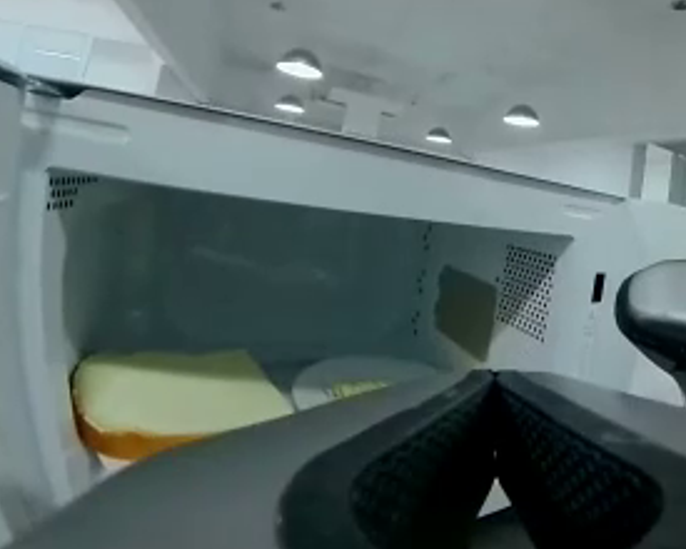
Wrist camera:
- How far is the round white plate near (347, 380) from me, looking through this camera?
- Roughly 0.340 metres.
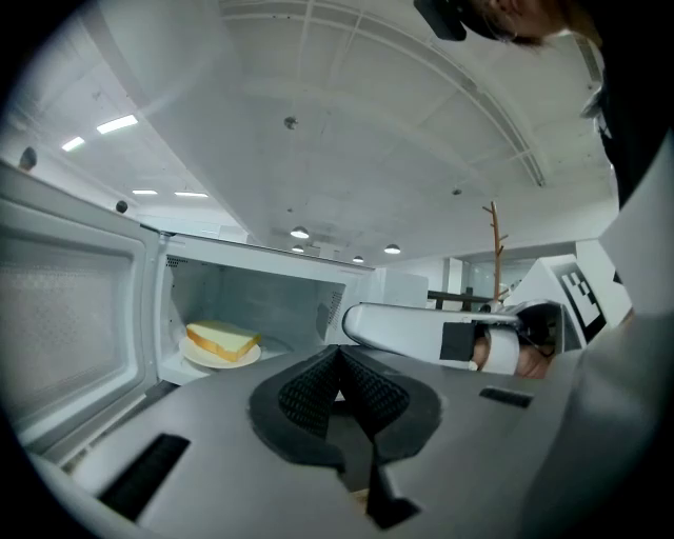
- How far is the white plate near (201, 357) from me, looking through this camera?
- Roughly 0.194 metres.
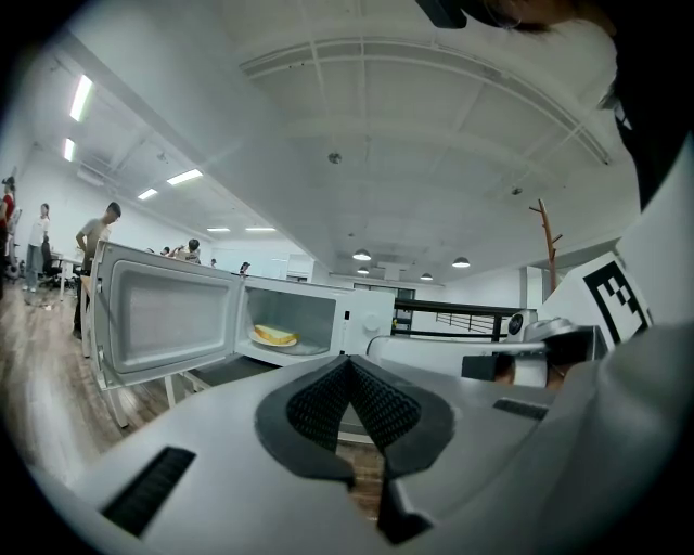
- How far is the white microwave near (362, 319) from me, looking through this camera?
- Roughly 0.368 metres.
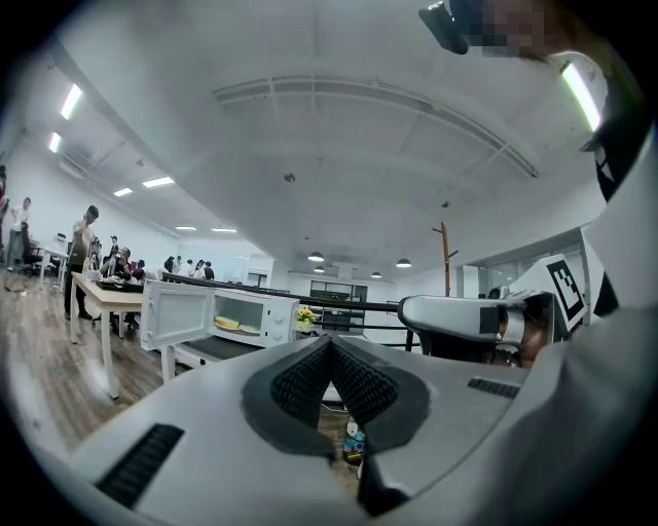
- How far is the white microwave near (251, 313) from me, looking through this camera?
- Roughly 0.911 metres.
